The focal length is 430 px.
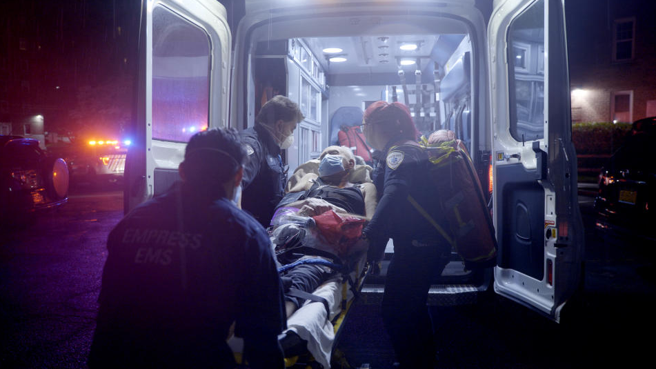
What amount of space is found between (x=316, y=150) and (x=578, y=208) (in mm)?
6344

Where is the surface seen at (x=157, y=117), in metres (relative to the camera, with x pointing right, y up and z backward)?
(-1.18, 0.46, -3.01)

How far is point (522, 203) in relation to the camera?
10.3 ft

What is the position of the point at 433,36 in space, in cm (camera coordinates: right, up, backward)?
(173, 242, -714)

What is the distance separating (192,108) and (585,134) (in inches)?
994

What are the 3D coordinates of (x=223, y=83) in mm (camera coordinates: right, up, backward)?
(-901, 870, -3758)

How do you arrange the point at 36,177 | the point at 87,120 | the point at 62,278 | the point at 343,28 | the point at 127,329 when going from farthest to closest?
the point at 87,120, the point at 36,177, the point at 62,278, the point at 343,28, the point at 127,329

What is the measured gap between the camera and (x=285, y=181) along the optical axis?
408 centimetres

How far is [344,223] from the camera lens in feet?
10.2

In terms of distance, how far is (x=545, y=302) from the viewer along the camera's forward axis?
2728 mm

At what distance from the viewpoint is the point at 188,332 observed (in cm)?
137

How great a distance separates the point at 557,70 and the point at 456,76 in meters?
3.83

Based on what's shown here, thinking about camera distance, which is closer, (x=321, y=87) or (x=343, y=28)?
(x=343, y=28)

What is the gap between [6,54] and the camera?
30727mm

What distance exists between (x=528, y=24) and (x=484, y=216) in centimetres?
174

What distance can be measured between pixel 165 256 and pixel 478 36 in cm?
326

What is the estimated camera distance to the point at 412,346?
8.56ft

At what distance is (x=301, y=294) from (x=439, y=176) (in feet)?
3.43

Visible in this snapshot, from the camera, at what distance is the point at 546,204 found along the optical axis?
2685 mm

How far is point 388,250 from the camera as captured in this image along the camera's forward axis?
4.46 m

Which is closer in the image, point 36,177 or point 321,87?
point 36,177

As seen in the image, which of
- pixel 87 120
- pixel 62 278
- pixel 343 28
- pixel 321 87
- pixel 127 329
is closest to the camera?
pixel 127 329

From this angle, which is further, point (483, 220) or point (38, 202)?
point (38, 202)
